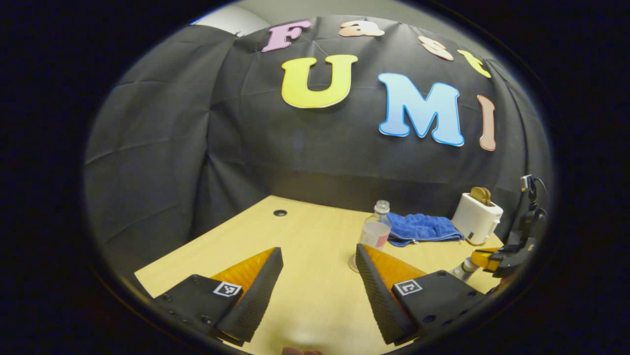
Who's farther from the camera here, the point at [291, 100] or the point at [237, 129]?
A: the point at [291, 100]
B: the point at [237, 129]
B
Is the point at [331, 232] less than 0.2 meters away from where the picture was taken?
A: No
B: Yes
A
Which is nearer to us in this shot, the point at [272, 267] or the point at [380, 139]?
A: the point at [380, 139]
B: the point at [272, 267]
B
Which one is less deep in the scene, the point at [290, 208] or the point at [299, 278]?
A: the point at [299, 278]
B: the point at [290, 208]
A
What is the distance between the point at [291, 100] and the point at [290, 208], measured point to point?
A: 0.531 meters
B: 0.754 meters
A
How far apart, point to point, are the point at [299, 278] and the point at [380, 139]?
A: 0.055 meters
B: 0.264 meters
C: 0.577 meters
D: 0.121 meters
C
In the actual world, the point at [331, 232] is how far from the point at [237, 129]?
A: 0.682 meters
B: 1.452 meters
A
